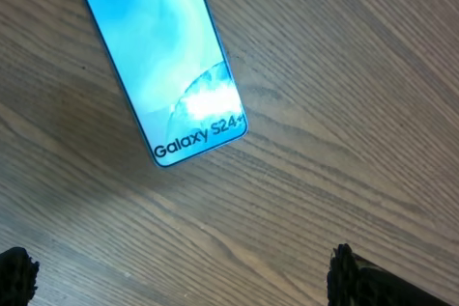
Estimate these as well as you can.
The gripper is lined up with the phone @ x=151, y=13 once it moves 0.9 inches to the left and 2.6 inches up.
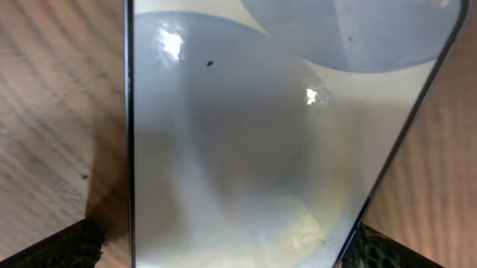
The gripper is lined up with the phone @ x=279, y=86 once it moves 0.7 inches to the right and 2.2 inches up.
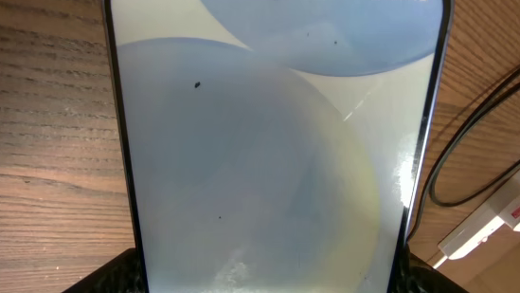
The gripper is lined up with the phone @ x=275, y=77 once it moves 0.0 inches to the right and 2.3 inches up.
